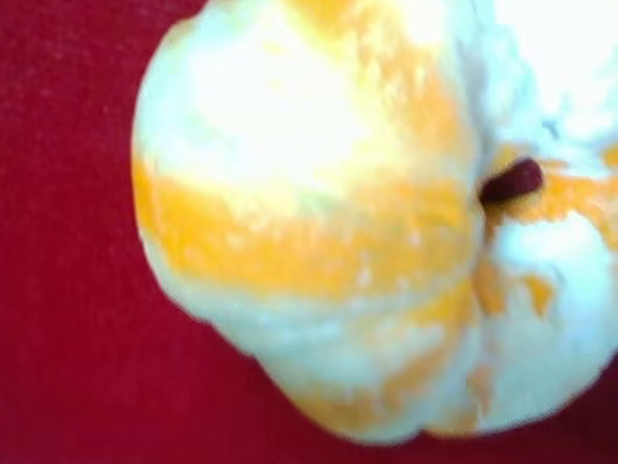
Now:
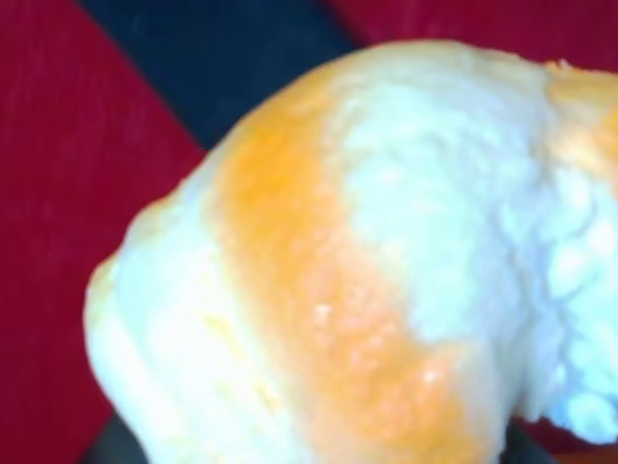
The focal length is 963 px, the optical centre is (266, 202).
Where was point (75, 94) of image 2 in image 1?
out of view
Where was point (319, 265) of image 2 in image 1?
moved
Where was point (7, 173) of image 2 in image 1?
out of view
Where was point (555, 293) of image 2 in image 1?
moved
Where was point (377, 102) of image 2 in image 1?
moved
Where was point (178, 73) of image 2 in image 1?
out of view
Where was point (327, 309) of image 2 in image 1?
moved
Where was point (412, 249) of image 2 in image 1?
moved
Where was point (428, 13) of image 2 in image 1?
out of view
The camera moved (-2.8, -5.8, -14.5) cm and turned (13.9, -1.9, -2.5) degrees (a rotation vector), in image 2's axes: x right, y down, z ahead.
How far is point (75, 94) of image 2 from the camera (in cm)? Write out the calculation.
In image 1: out of view, so can't triangulate
Estimated depth ≈ 30.9 cm
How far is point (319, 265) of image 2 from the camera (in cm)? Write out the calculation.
In image 1: it moved, so can't triangulate
Estimated depth ≈ 9.5 cm
